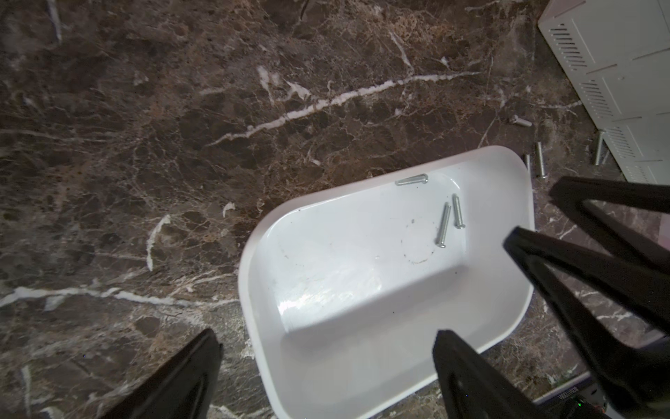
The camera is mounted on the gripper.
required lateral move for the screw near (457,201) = Right.
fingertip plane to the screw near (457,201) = 0.168 meters.
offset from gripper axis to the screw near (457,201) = 0.140 meters to the right, then 0.020 meters down.
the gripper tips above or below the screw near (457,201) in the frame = Below.
